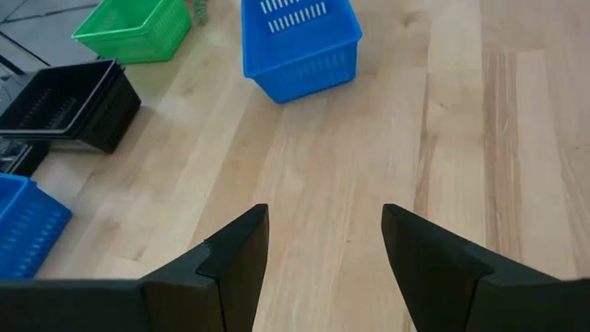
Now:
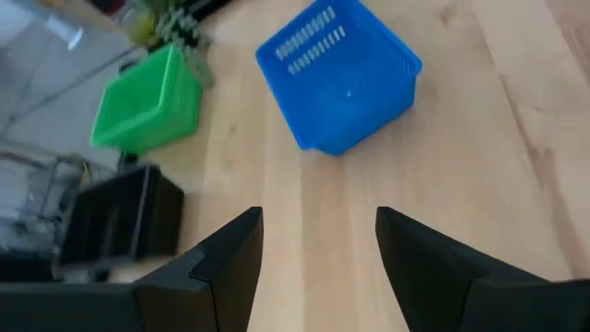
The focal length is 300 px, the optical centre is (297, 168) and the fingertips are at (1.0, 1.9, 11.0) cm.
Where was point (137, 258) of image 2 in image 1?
[72, 137]
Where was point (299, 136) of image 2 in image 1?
[246, 63]
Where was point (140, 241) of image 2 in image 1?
[79, 122]
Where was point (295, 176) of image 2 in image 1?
[239, 112]
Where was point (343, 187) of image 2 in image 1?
[274, 129]
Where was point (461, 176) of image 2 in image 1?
[367, 141]
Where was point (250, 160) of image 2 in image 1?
[208, 92]
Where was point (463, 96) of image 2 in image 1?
[394, 82]
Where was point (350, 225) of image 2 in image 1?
[266, 158]
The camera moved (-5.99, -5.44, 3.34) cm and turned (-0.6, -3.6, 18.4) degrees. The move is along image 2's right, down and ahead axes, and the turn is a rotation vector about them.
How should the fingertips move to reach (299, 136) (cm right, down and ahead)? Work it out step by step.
In image 1: (246, 63)
Lens distortion: small
Without the rotation = (246, 63) rotated by (0.6, 3.6, -18.4) degrees = (234, 79)
Disparity in x = 234 - 299 = -65 px
Pixels from centre = 234 - 297 = -63 px
Depth = (focal length × move right - pixels from centre × move ahead) / disparity = (300 × (-5.99) - (-63) × 3.34) / (-65) = (-1797 - (-210.42)) / (-65) = -1586.58 / (-65) = 24.4 cm
Right of the camera = (x - centre x) × depth / focal length = (299 - 297) × 24.4 / 300 = 0.2 cm
Down from the camera = (y - centre y) × depth / focal length = (136 - 168) × 24.4 / 300 = -2.6 cm
Offset = (right, down, depth) - fingertips = (0.2, -2.6, 24.4) - (1.0, 1.9, 11.0) = (-0.8, -4.5, 13.4) cm
Between the fingers? no
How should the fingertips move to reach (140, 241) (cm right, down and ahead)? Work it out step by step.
In image 1: (79, 122)
Lens distortion: small
Without the rotation = (79, 122) rotated by (0.6, 3.6, -18.4) degrees = (103, 186)
Disparity in y = 186 - 241 = -55 px
Pixels from centre = 186 - 168 = 18 px
Depth = (focal length × move down - pixels from centre × move ahead) / disparity = (300 × (-5.44) - 18 × 3.34) / (-55) = (-1632 - 60.12) / (-55) = -1692.12 / (-55) = 30.8 cm
Right of the camera = (x - centre x) × depth / focal length = (140 - 297) × 30.8 / 300 = -16.1 cm
Down from the camera = (y - centre y) × depth / focal length = (241 - 168) × 30.8 / 300 = 7.5 cm
Offset = (right, down, depth) - fingertips = (-16.1, 7.5, 30.8) - (1.0, 1.9, 11.0) = (-17.1, 5.6, 19.8) cm
Between the fingers? no
